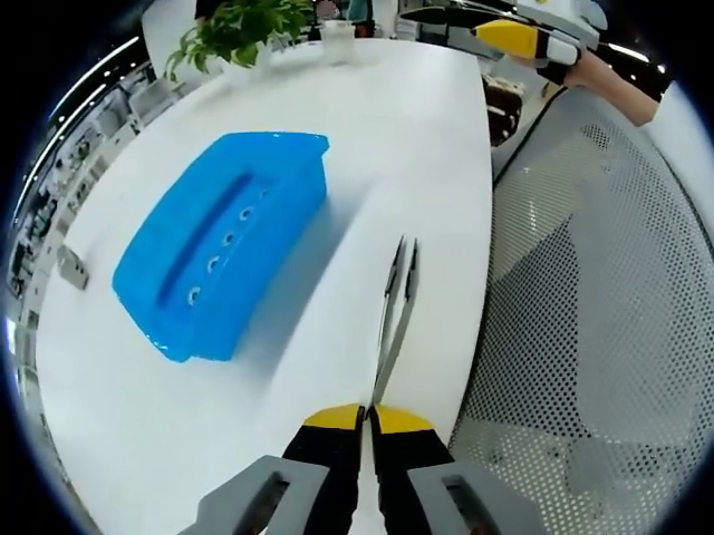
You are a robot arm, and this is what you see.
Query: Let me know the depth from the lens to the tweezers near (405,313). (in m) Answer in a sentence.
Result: The distance between the lens and the tweezers near (405,313) is 0.144m.
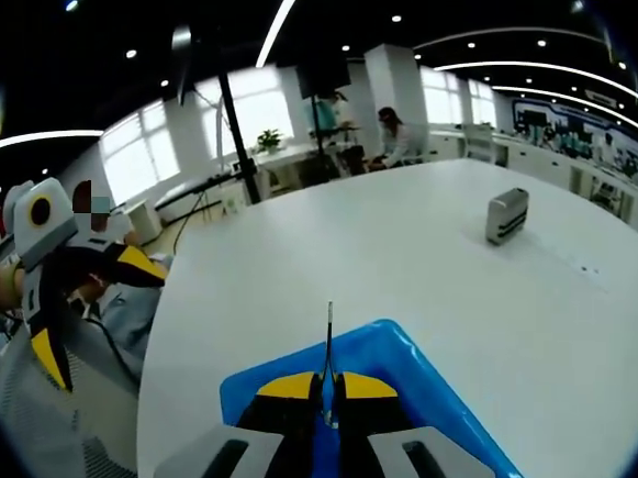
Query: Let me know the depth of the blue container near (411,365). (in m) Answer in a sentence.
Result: The distance between the lens and the blue container near (411,365) is 0.116m.
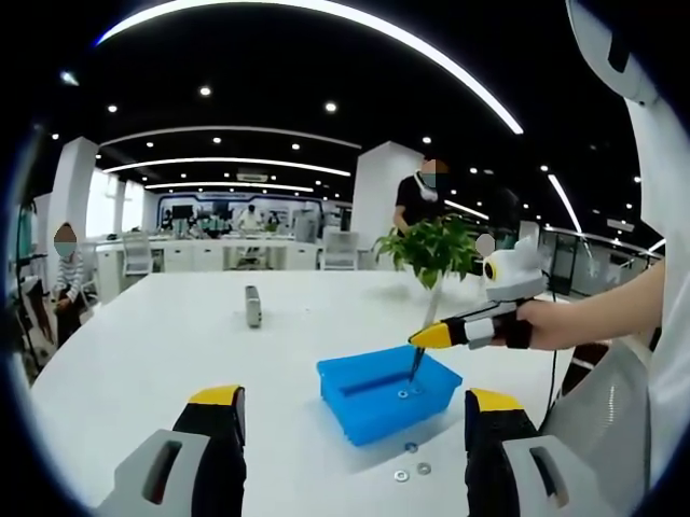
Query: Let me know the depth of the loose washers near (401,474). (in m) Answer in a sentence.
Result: The distance between the lens and the loose washers near (401,474) is 0.167m.
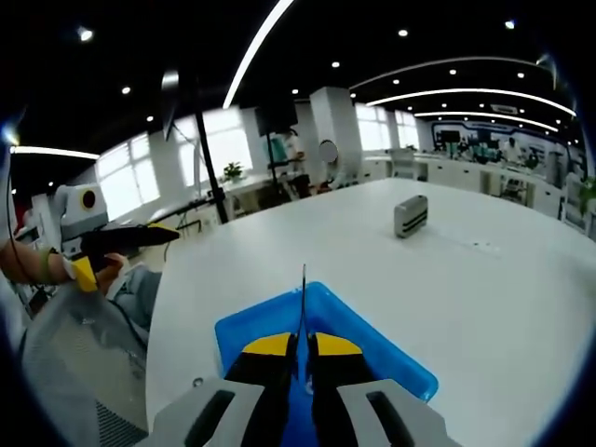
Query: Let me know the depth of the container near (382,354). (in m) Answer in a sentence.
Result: The distance between the lens and the container near (382,354) is 0.125m.
